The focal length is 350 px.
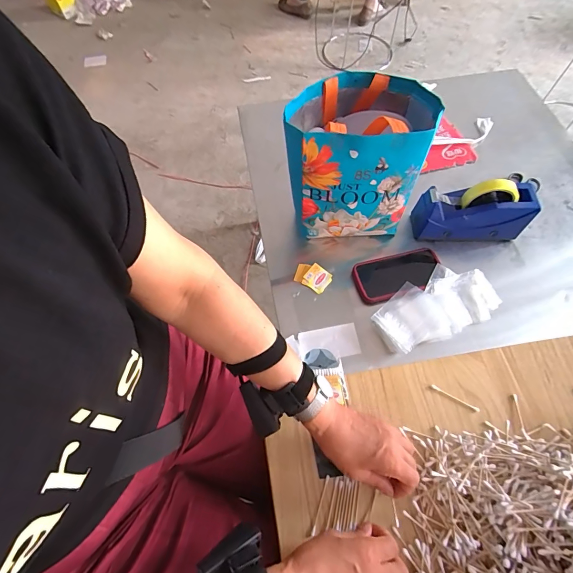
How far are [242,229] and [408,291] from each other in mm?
837

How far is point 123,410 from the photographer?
29.3 cm

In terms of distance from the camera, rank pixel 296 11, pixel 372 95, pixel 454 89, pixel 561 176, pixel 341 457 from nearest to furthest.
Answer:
pixel 341 457
pixel 372 95
pixel 561 176
pixel 454 89
pixel 296 11

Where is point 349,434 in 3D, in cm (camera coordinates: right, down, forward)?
(7.5, 17.5, 41.0)

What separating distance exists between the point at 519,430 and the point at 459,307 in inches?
8.74

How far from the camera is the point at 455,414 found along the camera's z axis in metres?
0.512

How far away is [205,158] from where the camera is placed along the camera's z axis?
150.0 cm

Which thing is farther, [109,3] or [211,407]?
[109,3]

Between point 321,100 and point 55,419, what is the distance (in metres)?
0.599

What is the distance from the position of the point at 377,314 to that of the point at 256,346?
300 mm

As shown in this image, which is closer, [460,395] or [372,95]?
[460,395]

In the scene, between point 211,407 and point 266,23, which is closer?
point 211,407

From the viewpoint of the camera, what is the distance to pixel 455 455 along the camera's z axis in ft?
1.542

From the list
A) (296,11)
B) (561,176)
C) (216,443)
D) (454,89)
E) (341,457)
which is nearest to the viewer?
(341,457)

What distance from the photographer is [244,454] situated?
0.497 metres

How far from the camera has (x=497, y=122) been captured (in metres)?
0.881

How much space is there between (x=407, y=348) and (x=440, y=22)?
2.345 meters

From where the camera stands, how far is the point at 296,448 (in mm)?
485

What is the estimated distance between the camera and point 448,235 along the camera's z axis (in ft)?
2.311

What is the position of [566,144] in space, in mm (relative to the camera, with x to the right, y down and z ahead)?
(686, -348, 850)

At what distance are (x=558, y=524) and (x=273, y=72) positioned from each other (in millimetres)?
2017

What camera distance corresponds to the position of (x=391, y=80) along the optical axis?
582 millimetres

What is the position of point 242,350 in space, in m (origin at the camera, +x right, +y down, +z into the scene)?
(-0.049, 0.072, 0.392)
